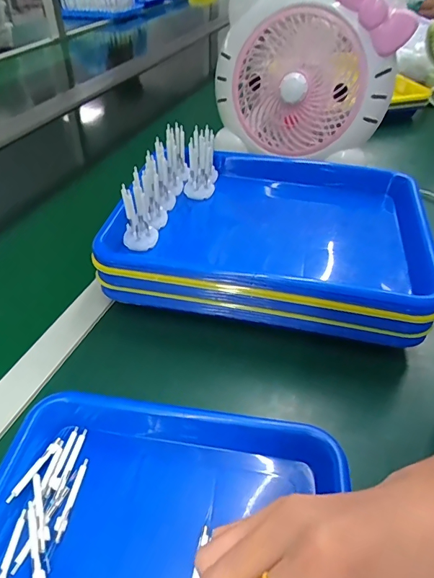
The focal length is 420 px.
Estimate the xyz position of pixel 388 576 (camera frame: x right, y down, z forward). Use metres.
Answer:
(0.069, 0.117, 0.165)

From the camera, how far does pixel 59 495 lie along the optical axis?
28.6 centimetres

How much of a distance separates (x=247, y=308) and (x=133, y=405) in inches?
5.56

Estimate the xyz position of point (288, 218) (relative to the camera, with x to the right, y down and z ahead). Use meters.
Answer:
(0.094, -0.092, 0.565)

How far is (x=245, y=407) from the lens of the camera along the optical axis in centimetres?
48.6

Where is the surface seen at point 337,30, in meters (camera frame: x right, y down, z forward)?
(0.144, -0.310, 0.530)

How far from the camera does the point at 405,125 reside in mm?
737

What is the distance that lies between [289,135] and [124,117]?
1.493 metres

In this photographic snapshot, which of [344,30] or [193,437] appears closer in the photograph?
[193,437]

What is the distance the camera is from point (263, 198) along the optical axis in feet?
1.826

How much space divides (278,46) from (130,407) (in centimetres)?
51.2

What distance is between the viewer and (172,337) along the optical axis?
1.438 feet

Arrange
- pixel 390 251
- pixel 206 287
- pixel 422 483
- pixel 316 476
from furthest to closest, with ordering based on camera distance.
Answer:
pixel 390 251 > pixel 206 287 > pixel 316 476 > pixel 422 483

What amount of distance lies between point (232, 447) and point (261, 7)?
0.533 metres

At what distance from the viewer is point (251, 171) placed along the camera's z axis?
540mm

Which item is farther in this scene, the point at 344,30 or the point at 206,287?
the point at 344,30

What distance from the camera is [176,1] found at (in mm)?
1410

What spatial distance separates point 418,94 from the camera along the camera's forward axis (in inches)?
29.63

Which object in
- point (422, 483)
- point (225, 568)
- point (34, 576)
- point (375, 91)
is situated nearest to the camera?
point (225, 568)

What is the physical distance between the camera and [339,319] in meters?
0.385

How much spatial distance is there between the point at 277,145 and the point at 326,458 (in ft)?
1.510

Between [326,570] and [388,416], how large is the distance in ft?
1.455
